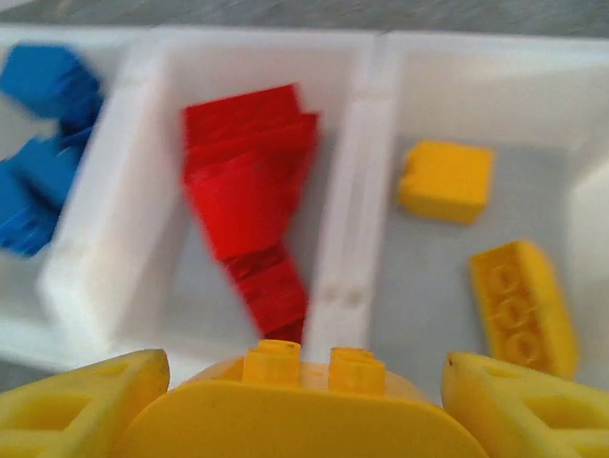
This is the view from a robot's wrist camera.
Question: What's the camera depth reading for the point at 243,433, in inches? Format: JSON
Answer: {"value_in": 2.7}

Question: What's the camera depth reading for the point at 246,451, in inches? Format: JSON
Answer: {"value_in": 2.6}

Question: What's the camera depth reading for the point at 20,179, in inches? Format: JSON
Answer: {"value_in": 8.6}

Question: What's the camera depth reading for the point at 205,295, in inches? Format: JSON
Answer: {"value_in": 9.6}

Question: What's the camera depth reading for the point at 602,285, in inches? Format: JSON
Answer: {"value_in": 7.2}

